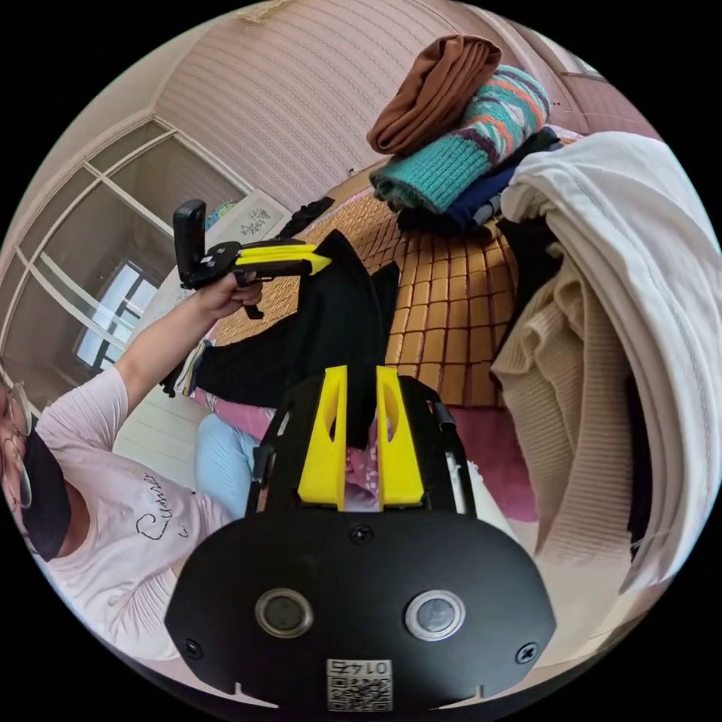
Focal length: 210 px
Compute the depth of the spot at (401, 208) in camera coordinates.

344 mm

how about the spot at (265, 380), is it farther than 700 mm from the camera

no

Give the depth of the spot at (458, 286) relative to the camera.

234 mm

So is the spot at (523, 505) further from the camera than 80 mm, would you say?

yes

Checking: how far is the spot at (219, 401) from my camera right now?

585 mm

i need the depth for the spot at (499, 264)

206 mm

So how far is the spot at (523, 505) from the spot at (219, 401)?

753 mm

